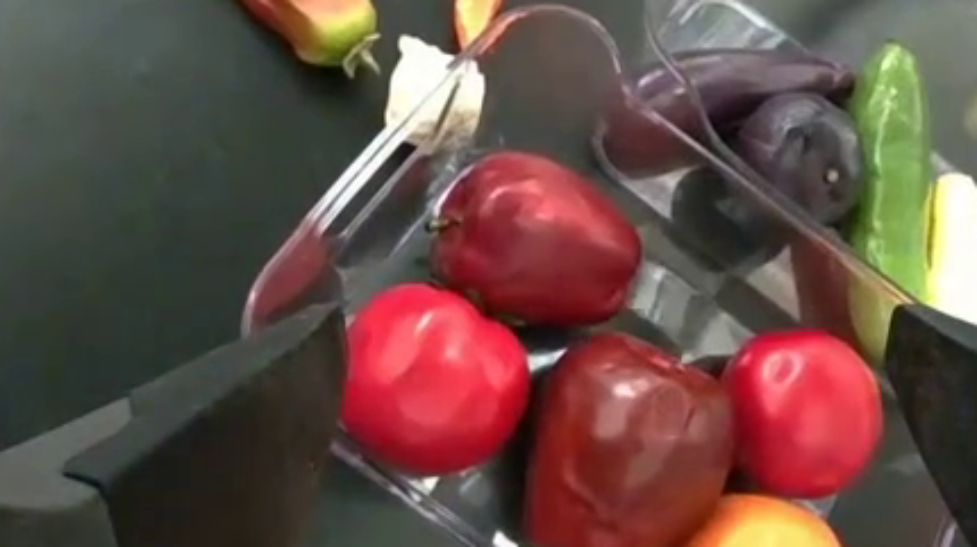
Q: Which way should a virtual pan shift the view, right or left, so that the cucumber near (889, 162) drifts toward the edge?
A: left
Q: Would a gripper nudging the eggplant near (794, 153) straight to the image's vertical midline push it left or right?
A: left
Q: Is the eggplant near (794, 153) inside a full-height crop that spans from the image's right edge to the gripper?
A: yes
